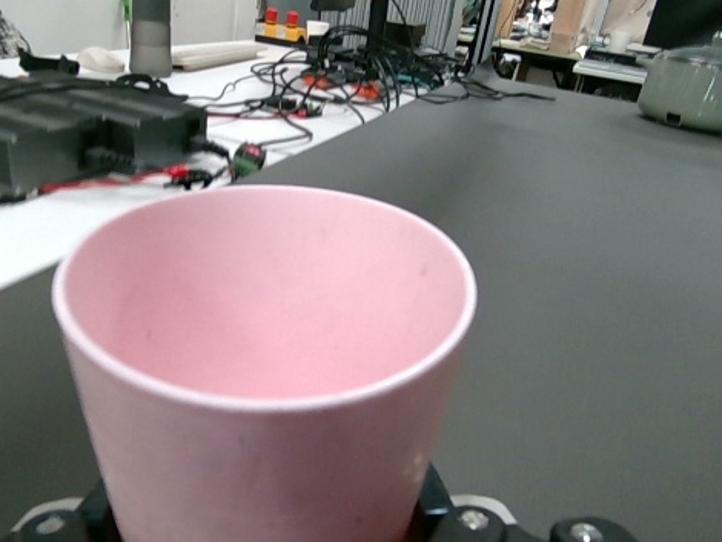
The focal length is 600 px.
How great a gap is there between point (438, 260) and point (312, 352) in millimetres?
45

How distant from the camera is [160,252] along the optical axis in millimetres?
124

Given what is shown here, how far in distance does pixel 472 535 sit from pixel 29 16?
2656mm

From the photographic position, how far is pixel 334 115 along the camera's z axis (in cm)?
99.0

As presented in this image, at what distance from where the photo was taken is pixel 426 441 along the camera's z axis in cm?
9.8

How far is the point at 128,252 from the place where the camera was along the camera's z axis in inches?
4.61

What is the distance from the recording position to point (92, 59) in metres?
1.069

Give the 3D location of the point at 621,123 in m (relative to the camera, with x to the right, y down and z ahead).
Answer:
(0.535, -0.305, 1.266)

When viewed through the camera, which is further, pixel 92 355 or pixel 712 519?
pixel 712 519

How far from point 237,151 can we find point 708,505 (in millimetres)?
535

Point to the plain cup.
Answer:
[261, 395]

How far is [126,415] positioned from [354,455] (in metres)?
0.031

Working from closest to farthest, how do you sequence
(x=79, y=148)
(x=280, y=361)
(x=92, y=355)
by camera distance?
(x=92, y=355)
(x=280, y=361)
(x=79, y=148)

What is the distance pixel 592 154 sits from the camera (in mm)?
955

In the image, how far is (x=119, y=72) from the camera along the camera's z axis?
106.6cm

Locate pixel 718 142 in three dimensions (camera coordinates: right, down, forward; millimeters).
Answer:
(705, -256, 1227)

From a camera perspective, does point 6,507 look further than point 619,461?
No

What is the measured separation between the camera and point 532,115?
1194mm
